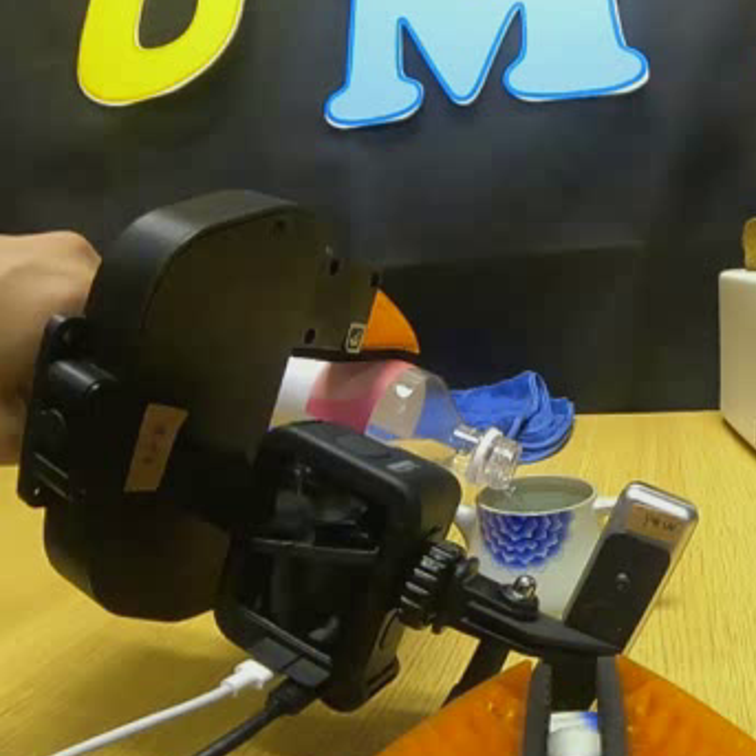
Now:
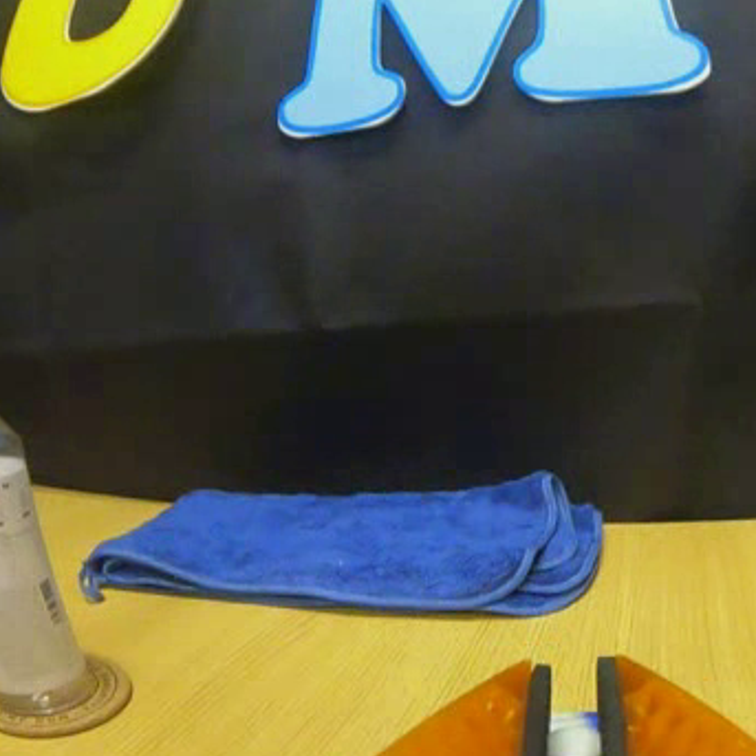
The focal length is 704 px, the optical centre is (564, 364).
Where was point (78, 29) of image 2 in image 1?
[147, 37]
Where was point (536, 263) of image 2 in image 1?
[522, 220]
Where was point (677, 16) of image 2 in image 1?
[625, 34]
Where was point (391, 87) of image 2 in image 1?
[412, 90]
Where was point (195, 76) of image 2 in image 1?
[253, 77]
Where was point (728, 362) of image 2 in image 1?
[668, 293]
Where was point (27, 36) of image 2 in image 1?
[99, 41]
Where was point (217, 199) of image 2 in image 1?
[278, 175]
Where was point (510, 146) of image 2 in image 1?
[502, 134]
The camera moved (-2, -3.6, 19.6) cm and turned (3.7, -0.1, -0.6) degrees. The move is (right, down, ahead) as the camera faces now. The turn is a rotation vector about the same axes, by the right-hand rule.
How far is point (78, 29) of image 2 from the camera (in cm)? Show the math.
Match in image 1: (147, 37)
Lens distortion: too large to triangulate
Depth ≈ 51.4 cm
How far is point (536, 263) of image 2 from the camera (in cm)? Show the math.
Match in image 1: (522, 220)
Lens distortion: too large to triangulate
Depth ≈ 52.8 cm
